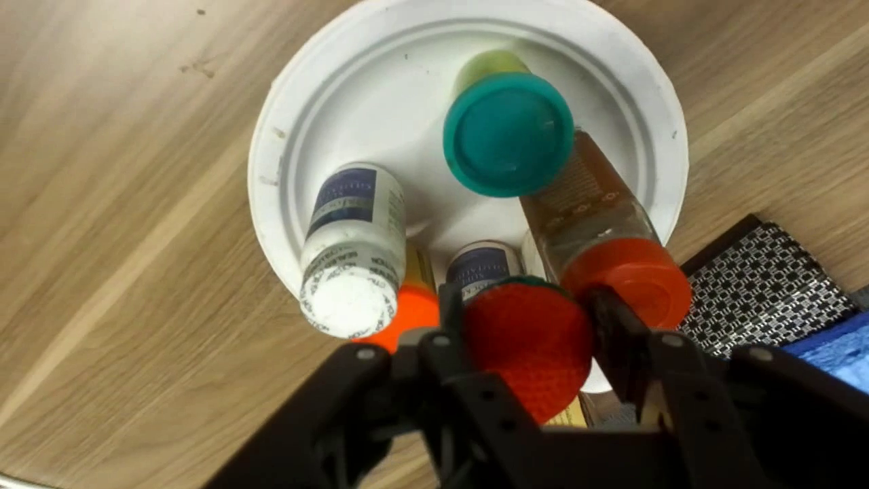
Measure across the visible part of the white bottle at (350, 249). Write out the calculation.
Actual span: about 4.3 cm
Opposite edges: (302, 248), (404, 252)
Span in the image = sqrt((404 - 302)^2 + (252 - 248)^2) = 102 px
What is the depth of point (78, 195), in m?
0.26
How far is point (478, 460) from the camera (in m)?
0.08
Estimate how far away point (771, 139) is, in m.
0.26
